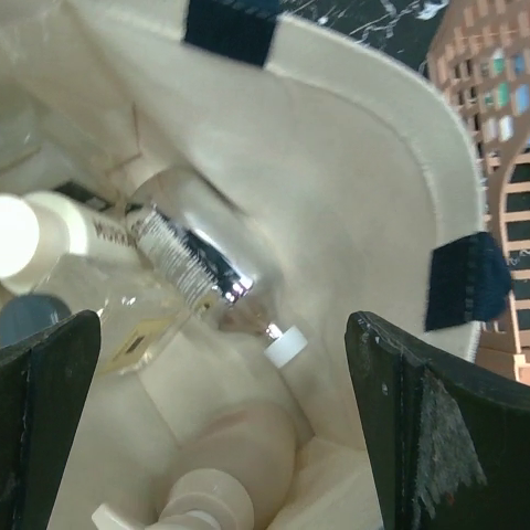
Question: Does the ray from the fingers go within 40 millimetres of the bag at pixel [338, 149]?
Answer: Nope

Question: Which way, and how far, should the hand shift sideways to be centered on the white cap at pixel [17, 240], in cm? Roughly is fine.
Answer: 12 centimetres left, roughly.

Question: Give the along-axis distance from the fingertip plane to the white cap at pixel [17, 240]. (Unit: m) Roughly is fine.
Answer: About 0.09 metres along the axis.

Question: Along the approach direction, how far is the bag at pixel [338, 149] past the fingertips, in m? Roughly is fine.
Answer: That'd be 0.11 metres.

